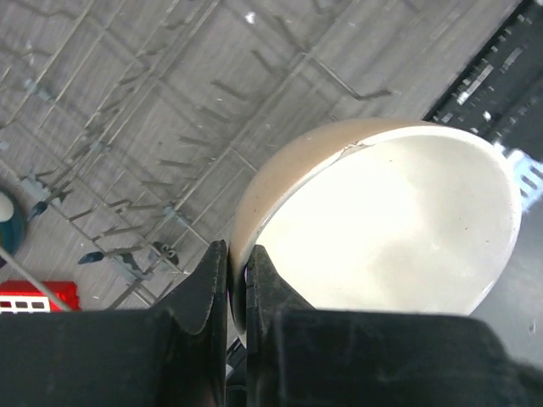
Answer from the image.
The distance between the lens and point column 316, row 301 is 182 mm.
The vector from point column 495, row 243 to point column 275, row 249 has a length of 93 mm.
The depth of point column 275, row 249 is 174 mm.
